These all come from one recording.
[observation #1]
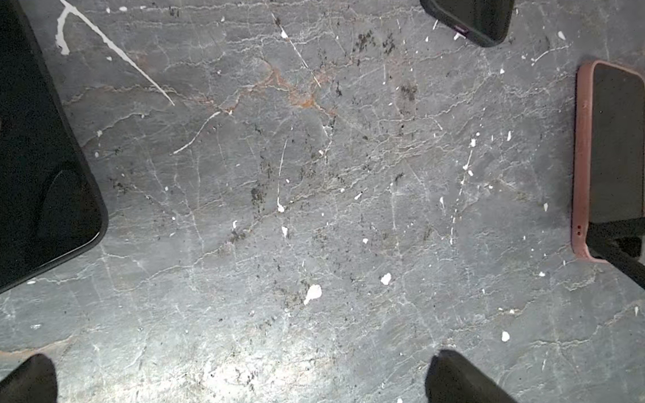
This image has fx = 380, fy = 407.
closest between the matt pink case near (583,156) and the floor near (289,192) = The floor.
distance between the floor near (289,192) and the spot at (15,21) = 15.6 cm.
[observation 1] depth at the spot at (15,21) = 13.9 cm.
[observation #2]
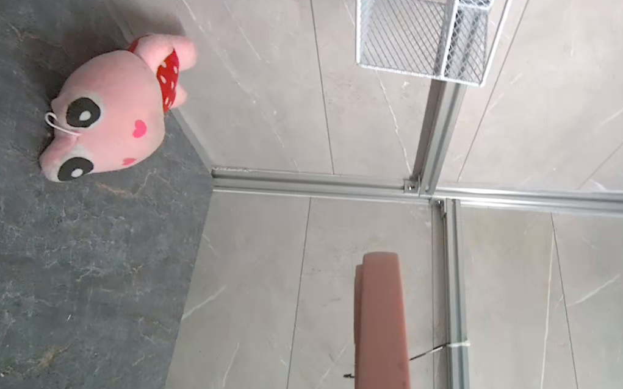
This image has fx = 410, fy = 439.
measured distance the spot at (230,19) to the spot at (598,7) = 44.2 cm.
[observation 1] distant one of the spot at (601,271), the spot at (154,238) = The spot at (601,271).
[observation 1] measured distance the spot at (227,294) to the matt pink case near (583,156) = 30.4 cm.
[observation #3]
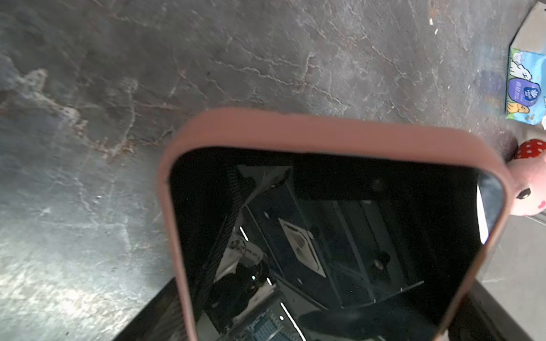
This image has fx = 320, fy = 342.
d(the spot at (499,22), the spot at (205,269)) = 40.7 cm.
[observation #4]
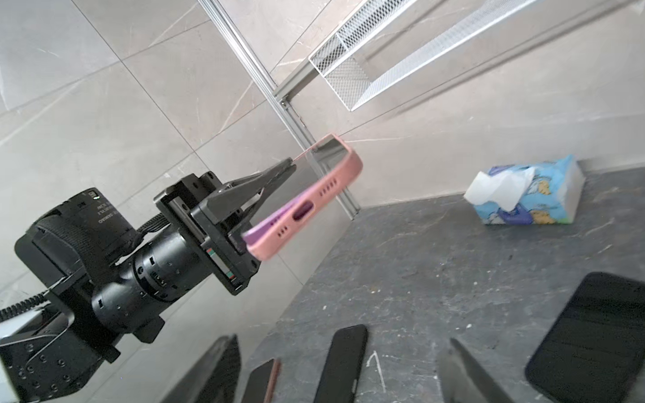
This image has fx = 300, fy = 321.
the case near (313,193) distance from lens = 14.4 cm.
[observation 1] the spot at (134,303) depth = 17.8 cm.
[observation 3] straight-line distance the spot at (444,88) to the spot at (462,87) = 4.8 cm.
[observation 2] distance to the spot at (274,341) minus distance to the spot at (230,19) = 20.9 cm.
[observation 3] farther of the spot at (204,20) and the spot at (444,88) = The spot at (444,88).
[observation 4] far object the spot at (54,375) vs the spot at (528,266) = The spot at (528,266).
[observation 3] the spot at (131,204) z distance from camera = 13.8 cm.
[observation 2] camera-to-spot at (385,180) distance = 82.8 cm.
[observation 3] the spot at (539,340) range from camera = 76.7 cm.
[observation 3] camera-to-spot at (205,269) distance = 9.0 cm.
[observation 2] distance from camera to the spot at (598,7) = 42.5 cm.
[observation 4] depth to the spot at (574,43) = 39.8 cm.
